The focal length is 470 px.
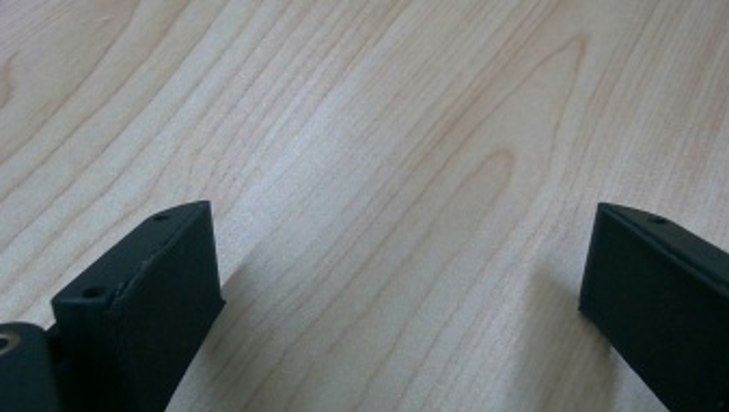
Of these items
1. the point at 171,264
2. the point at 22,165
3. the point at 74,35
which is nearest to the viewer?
the point at 171,264

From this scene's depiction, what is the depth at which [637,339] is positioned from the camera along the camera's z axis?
0.08 metres

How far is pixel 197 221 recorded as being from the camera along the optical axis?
0.271 ft

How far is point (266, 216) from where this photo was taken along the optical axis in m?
0.11

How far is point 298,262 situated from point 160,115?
0.06 m

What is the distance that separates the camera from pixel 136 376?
0.206 feet

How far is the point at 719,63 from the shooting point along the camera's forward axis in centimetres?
13.4

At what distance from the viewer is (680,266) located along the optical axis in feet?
0.22

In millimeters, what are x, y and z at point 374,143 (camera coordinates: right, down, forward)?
(2, -16, 120)

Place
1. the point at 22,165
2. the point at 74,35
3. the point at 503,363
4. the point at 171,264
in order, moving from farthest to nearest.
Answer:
the point at 74,35 > the point at 22,165 > the point at 503,363 > the point at 171,264

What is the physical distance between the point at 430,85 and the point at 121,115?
0.08 meters

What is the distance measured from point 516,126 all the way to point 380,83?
3.8 cm

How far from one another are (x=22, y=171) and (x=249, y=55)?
6.5cm

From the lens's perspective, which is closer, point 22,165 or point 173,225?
point 173,225

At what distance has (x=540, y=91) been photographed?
0.13 m

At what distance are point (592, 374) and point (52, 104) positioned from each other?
0.15 meters

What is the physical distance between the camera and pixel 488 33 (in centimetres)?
13.9

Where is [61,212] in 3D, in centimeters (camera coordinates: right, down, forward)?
(-7.2, 0.2, 11.0)

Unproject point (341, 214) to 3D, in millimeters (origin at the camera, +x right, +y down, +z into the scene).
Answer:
(-5, 2, 110)

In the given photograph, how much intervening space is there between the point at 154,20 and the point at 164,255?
0.10 meters

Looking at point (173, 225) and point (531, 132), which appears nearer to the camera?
point (173, 225)

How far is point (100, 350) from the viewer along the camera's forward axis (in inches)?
2.35

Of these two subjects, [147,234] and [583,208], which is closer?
[147,234]
